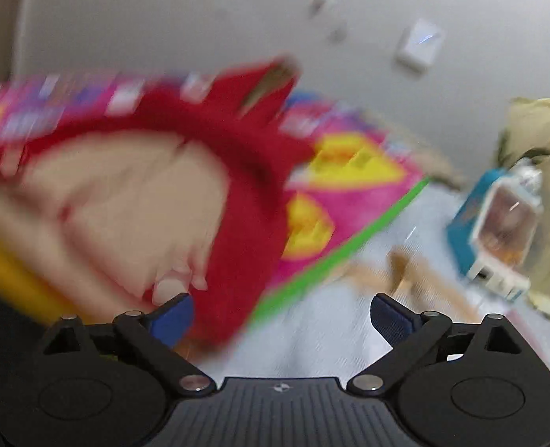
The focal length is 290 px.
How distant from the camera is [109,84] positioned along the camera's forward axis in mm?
640

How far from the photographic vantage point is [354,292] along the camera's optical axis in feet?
0.98

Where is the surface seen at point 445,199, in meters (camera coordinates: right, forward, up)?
(0.456, 0.690, 0.068)

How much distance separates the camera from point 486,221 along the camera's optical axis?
0.42 meters

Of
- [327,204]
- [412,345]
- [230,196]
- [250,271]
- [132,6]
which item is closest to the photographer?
[412,345]

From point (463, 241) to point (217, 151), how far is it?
0.43m

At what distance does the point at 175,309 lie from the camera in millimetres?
107

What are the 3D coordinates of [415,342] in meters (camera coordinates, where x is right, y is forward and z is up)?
(0.039, 0.069, -0.033)

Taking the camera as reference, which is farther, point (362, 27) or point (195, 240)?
point (362, 27)

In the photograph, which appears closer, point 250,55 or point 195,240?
point 195,240

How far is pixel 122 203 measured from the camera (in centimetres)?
27.1

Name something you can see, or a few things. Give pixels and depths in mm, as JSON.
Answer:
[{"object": "mat", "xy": [349, 182], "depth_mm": 493}]

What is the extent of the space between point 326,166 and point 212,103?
0.26 m

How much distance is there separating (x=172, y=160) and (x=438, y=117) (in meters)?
1.13

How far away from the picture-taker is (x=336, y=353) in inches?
9.13

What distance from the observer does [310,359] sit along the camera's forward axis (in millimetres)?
221

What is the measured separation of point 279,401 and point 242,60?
1.21 metres

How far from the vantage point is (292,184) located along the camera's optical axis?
447 mm
